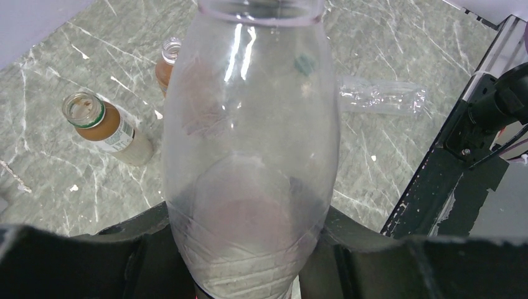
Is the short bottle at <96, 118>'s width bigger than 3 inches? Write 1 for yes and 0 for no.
0

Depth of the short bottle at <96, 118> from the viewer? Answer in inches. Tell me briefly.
That's 12 inches.

